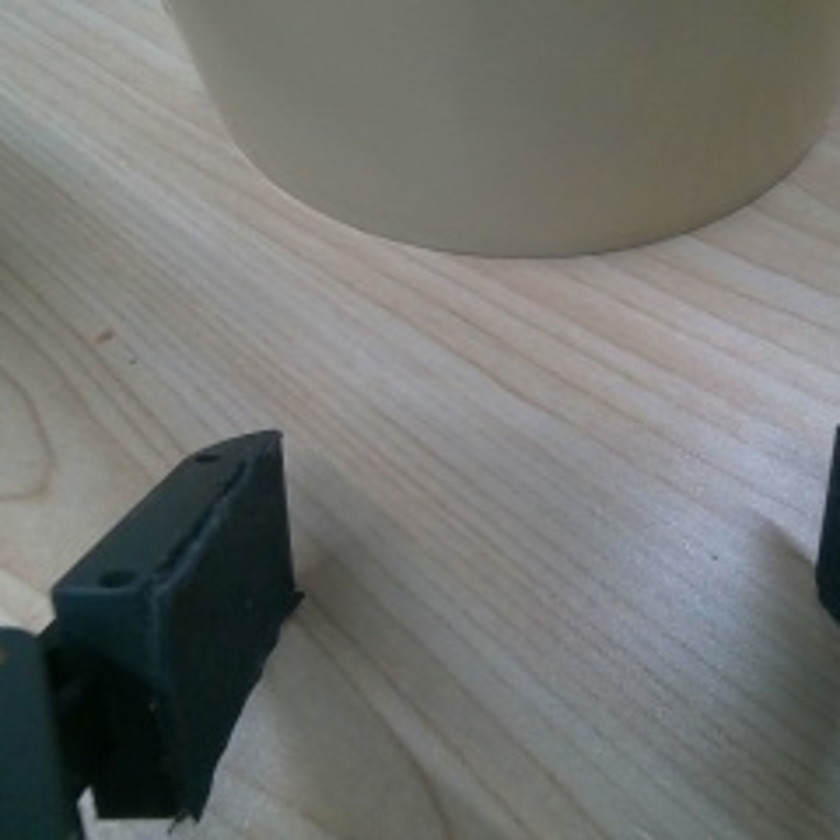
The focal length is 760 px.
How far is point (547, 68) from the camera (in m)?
0.101
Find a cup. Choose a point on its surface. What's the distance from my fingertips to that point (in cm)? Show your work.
Where the fingertips would meet: at (552, 463), depth ≈ 11.2 cm
Cup: at (484, 127), depth ≈ 10.9 cm
Forward = object depth - fingertip depth = 10.9 - 11.2 = -0.3 cm
Right of the fingertips ≈ -1.0 cm
Down from the fingertips ≈ -4.9 cm
Distance = √(forward² + right² + down²) = √((-0.3)² + (-1.0)² + (-4.9)²) = 5.0 cm
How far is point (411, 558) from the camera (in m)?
0.105
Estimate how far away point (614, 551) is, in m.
0.106
